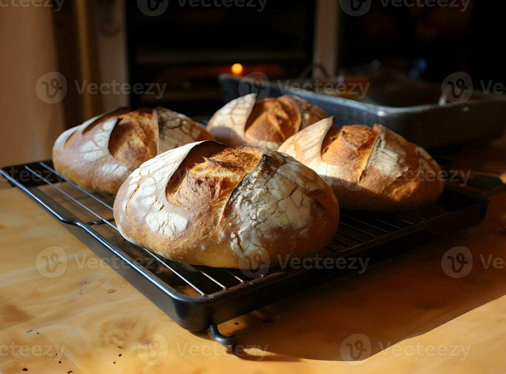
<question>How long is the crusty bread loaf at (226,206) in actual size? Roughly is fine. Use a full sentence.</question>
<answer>Tip to tip, the crusty bread loaf at (226,206) measures about 220 mm.</answer>
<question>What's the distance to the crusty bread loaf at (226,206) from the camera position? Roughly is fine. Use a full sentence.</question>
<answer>The distance from the camera to the crusty bread loaf at (226,206) is 700 mm.</answer>
